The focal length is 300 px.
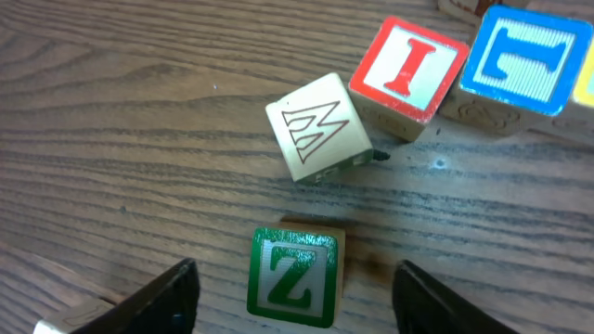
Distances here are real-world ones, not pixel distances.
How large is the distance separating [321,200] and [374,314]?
50mm

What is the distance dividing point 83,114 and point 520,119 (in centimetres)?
20.5

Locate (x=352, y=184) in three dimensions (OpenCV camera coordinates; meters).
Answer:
(0.025, 0.008, 0.129)

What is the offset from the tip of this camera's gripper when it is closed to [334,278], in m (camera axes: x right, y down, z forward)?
(0.013, 0.002, 0.002)

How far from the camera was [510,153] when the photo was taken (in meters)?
0.116

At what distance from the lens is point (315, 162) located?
10.3 centimetres

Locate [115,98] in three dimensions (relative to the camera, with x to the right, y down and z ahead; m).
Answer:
(-0.098, -0.037, 0.164)

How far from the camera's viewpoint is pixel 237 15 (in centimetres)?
15.2

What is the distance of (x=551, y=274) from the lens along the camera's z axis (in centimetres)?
10.8

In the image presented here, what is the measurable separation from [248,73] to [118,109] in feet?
0.250

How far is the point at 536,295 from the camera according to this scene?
0.356ft

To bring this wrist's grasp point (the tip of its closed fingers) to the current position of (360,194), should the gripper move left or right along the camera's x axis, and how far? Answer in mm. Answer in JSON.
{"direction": "right", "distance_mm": 28}

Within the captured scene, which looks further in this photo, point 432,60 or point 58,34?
point 58,34

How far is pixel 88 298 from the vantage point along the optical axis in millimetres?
153

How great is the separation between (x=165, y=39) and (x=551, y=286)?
0.669ft

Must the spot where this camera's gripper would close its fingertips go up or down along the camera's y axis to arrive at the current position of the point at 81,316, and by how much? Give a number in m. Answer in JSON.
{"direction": "down", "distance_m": 0.032}

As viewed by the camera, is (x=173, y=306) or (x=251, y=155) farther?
(x=251, y=155)

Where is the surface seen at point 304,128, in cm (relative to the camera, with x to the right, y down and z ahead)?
(0.4, -1.3, 10.5)

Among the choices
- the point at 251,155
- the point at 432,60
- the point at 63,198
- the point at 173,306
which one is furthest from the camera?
the point at 63,198

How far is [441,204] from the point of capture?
12.0cm

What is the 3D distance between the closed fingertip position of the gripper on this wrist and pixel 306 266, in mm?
6

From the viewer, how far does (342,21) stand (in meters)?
0.139

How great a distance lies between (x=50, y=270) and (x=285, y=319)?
0.467ft

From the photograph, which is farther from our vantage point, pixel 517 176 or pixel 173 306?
pixel 517 176

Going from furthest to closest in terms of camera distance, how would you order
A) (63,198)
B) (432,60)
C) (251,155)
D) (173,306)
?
(63,198), (251,155), (432,60), (173,306)

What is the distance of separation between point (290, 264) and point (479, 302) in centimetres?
7.4

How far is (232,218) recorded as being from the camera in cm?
14.0
